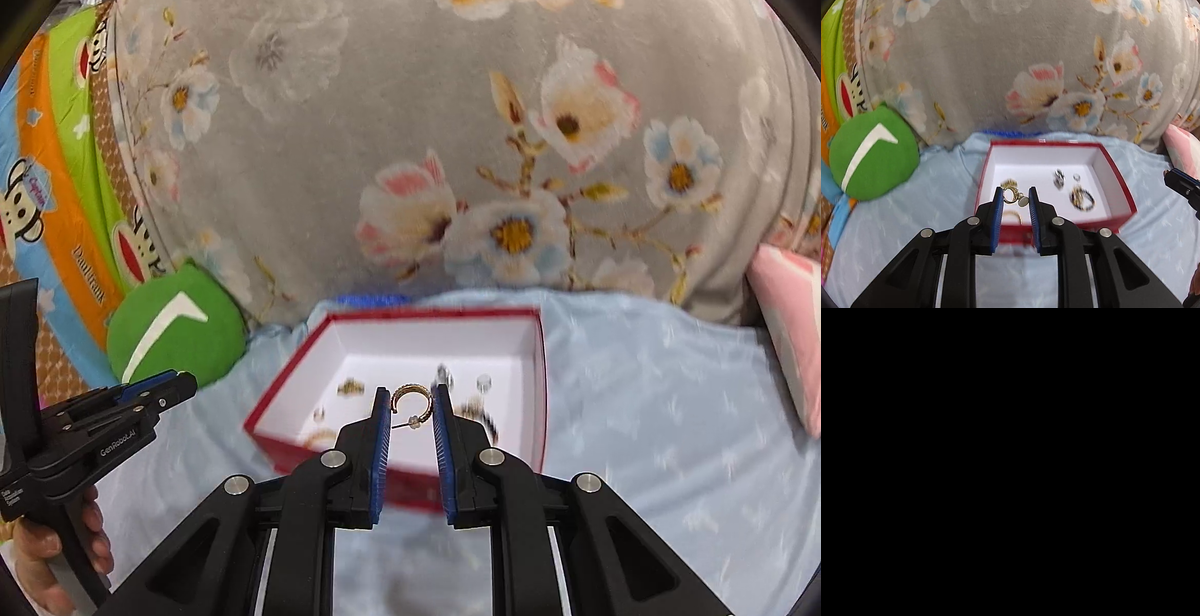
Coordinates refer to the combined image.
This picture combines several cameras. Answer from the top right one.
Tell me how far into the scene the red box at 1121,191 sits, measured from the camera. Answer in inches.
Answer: 11.6 inches
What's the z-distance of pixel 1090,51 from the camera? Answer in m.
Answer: 0.334 meters
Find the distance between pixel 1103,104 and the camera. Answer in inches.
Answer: 18.3 inches
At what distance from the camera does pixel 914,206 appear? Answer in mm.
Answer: 348 millimeters
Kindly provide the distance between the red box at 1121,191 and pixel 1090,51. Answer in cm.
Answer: 38.8 centimeters
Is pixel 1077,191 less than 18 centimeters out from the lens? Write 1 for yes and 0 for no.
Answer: 0
